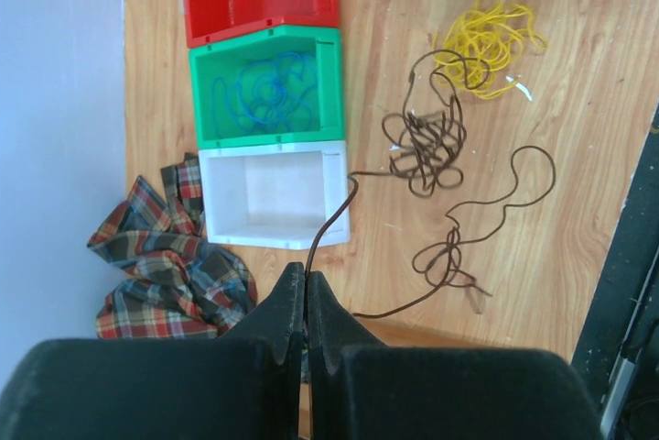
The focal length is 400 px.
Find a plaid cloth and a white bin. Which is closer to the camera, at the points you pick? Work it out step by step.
Plaid cloth: at (186, 295), depth ≈ 62.5 cm
White bin: at (275, 188), depth ≈ 54.6 cm
Depths: 54.6 < 62.5
Closer: white bin
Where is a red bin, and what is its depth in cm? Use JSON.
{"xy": [219, 18], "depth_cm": 51.0}
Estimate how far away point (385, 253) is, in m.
0.488
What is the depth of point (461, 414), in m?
0.031
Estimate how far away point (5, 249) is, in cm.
55.8
